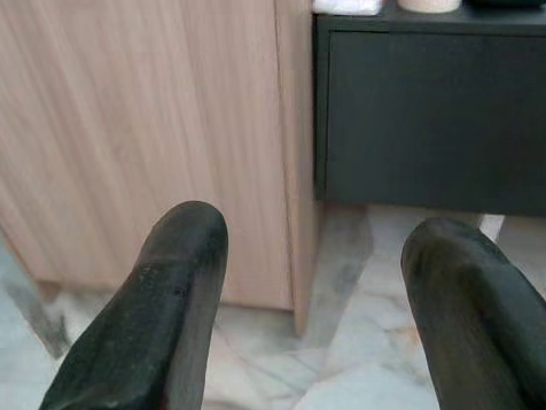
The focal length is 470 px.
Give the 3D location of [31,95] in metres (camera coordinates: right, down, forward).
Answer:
(-0.333, -0.150, 0.648)

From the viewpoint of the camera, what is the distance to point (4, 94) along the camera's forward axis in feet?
2.151

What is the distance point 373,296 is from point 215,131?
0.553m

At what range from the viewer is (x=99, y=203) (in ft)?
2.525

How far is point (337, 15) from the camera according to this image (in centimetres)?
66.7

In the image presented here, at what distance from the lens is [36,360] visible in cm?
92.3

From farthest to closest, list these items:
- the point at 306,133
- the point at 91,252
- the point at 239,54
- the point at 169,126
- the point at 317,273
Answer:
the point at 317,273, the point at 91,252, the point at 306,133, the point at 169,126, the point at 239,54

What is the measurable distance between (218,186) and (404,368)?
1.635 ft

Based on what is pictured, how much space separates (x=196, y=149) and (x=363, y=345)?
1.691 ft

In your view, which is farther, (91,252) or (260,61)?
(91,252)

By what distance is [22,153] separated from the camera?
0.725 metres

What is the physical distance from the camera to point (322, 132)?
2.603 feet

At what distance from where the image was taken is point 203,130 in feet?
2.072

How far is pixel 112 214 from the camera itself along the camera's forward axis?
78.1 cm

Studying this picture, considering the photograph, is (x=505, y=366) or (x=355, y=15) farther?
(x=355, y=15)

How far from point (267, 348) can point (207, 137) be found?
0.469 metres

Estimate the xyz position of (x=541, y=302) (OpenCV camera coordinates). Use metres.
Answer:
(0.040, 0.014, 0.068)

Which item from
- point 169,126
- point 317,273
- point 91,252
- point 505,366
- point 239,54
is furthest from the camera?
point 317,273

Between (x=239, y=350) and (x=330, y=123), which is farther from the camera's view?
(x=239, y=350)

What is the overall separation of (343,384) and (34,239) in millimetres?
631

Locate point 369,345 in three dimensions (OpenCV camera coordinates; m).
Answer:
(0.189, 0.275, 0.904)

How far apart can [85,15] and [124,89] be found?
96 millimetres

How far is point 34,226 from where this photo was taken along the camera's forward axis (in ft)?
2.771
